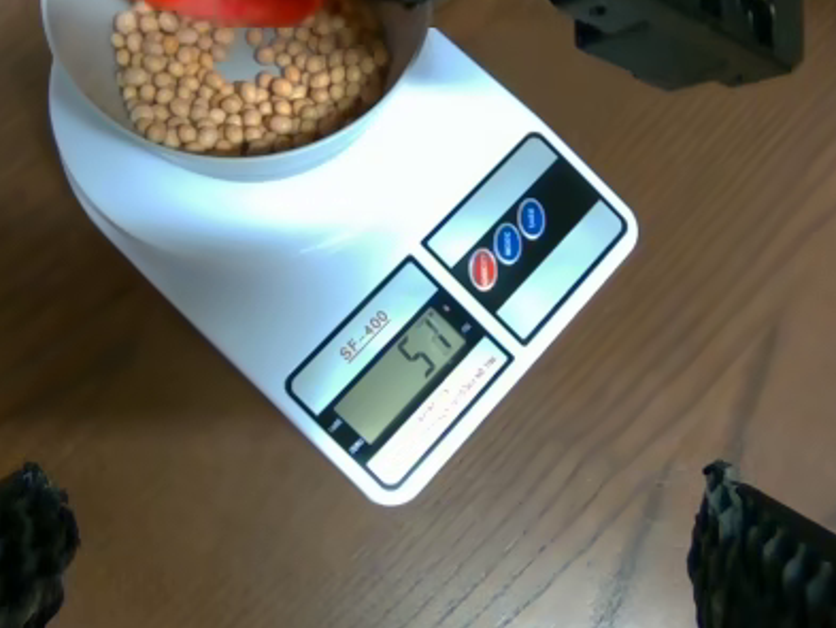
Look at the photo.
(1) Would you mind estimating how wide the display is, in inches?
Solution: 0.8
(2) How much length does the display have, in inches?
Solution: 2.0
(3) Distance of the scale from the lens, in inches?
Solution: 10.1
